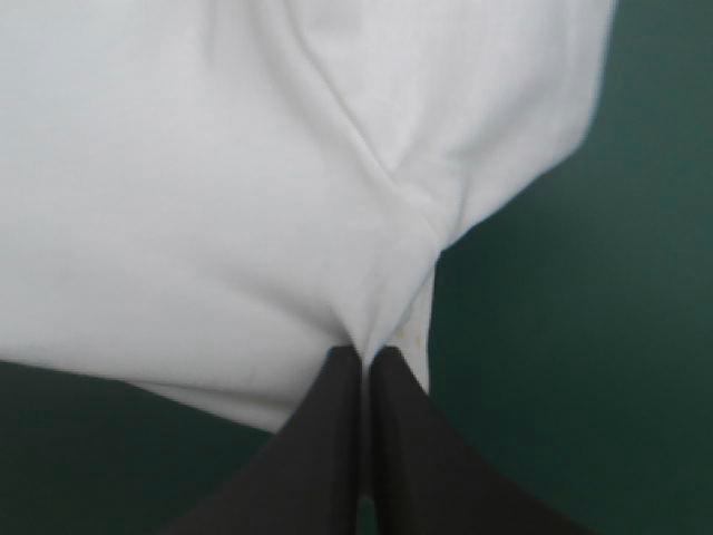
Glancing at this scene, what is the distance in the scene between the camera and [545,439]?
0.649ft

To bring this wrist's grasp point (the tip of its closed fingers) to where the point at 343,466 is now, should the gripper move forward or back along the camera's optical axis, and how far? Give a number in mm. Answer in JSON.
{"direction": "back", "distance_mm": 44}

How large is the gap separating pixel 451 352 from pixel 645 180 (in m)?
0.085

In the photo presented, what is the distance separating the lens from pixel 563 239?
183mm

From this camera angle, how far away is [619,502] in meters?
0.199

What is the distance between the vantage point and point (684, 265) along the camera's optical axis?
0.181 m

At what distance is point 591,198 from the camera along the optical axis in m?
0.180

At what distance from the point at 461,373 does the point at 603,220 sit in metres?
0.071

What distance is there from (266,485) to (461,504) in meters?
0.024

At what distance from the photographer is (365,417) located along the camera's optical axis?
0.362 ft

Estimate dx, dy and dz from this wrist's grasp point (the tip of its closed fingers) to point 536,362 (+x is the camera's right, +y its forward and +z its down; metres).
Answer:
(0.062, 0.070, 0.010)

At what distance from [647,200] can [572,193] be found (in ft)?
0.077

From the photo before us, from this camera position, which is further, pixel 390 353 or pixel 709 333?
pixel 709 333

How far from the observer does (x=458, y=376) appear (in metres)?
0.197

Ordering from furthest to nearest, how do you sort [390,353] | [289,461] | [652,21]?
[652,21], [390,353], [289,461]

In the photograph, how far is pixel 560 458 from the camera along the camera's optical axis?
19.8 centimetres

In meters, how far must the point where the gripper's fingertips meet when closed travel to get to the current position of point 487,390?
0.090

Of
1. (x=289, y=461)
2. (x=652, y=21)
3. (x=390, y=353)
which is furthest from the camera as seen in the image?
(x=652, y=21)

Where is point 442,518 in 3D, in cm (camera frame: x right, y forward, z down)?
(1.0, 6.2, 3.1)

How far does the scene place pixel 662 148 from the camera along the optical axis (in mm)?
175

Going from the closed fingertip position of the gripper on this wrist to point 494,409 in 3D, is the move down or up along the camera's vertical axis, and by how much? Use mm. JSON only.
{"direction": "down", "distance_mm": 28}

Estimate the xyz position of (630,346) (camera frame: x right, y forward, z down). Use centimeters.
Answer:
(9.3, 18.8, 3.5)

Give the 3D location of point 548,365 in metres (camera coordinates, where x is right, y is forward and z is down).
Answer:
(0.067, 0.192, 0.043)

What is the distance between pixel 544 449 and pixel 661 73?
0.433 ft

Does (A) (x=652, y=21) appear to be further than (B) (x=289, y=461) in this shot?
Yes

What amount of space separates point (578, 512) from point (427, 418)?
15.1 cm
